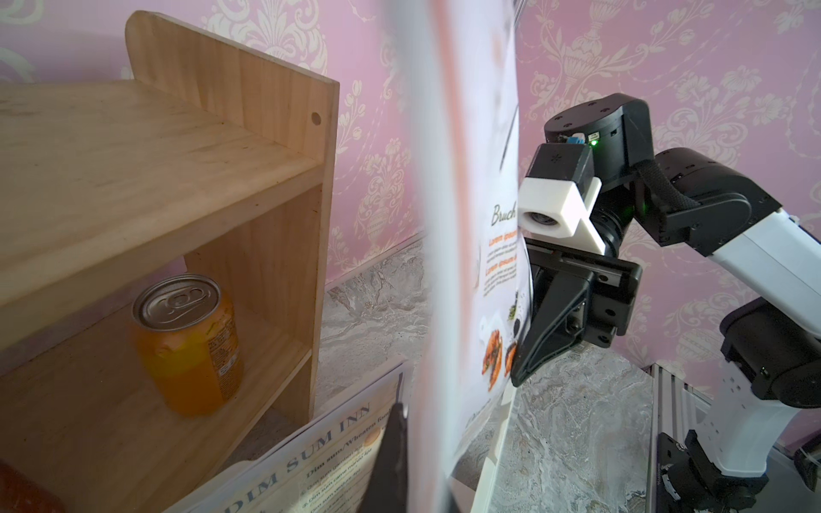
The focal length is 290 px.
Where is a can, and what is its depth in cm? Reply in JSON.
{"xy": [186, 344], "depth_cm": 20.3}
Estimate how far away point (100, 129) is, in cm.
17.8
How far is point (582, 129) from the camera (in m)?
0.222
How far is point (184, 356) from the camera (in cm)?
20.6
